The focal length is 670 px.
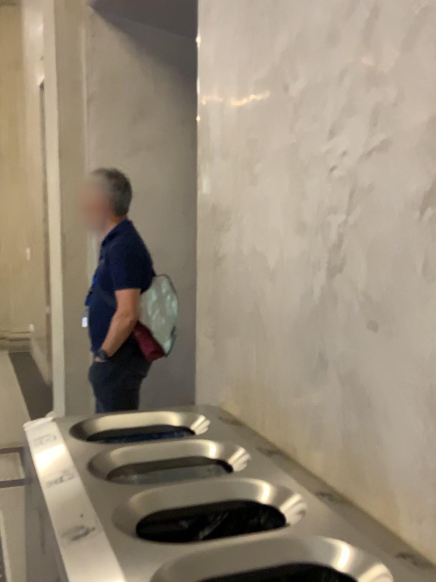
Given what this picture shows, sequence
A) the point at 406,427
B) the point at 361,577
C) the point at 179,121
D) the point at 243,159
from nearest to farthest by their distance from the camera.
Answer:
the point at 361,577 < the point at 406,427 < the point at 243,159 < the point at 179,121

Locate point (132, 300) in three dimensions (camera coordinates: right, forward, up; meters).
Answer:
(-0.37, 2.94, -0.04)

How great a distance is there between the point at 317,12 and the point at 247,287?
2.29 ft

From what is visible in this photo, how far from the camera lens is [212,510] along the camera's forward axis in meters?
1.35

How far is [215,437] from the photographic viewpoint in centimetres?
182

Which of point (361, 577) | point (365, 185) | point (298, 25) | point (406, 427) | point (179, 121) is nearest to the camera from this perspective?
point (361, 577)

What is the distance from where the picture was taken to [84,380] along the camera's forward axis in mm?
4074

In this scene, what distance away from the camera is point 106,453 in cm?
163

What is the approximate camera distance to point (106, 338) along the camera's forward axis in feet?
9.74

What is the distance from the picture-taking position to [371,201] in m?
1.25

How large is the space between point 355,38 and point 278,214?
0.45m

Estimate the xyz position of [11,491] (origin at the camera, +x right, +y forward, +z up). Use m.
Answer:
(-1.19, 3.80, -1.15)

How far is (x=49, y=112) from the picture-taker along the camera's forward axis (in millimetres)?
3945

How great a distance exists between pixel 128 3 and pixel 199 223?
188cm

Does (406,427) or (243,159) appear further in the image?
(243,159)

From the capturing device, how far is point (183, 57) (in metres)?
3.86

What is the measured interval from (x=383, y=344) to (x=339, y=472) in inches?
12.8

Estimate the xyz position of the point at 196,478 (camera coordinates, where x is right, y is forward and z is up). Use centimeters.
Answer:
(-5, 149, -42)

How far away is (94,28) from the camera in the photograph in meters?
3.82

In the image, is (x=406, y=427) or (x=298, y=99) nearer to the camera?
(x=406, y=427)

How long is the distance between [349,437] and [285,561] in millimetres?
315

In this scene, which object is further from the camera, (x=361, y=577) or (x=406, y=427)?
(x=406, y=427)

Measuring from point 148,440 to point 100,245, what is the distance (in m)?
1.40
